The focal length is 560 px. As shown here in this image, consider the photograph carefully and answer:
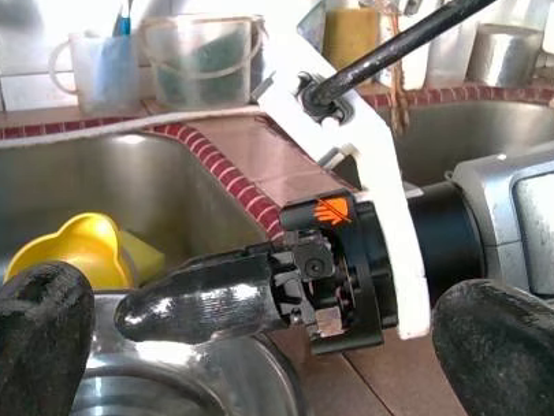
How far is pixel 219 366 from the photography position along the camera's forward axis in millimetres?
218

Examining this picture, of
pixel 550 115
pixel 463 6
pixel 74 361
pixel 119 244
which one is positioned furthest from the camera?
pixel 550 115

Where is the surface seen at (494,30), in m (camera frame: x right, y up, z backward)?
(0.287, 0.234, -0.773)

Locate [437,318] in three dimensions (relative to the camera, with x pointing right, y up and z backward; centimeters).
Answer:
(3.0, -2.1, -10.4)

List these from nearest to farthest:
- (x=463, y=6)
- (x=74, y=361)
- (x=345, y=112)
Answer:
(x=74, y=361) → (x=463, y=6) → (x=345, y=112)

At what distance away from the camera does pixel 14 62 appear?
1.867 ft

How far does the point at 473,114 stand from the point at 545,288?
60.9cm

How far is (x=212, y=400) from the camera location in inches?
8.50

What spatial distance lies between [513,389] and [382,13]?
651mm

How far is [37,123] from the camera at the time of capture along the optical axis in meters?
0.545

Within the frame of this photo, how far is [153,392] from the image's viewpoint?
220mm

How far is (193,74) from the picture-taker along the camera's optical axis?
53.7 centimetres

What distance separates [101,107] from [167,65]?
0.088m

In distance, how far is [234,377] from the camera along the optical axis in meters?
0.214

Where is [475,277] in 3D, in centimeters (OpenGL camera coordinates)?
(7.0, -2.5, -19.9)

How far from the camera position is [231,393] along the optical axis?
21.3 centimetres

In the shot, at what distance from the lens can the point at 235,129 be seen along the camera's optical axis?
547 mm

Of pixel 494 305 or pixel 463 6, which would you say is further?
pixel 463 6

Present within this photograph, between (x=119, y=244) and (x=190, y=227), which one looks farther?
(x=190, y=227)

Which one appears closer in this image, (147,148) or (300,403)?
(300,403)

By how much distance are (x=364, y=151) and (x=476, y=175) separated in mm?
42

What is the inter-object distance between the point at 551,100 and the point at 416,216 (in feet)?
2.064

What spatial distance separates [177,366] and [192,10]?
50.6cm
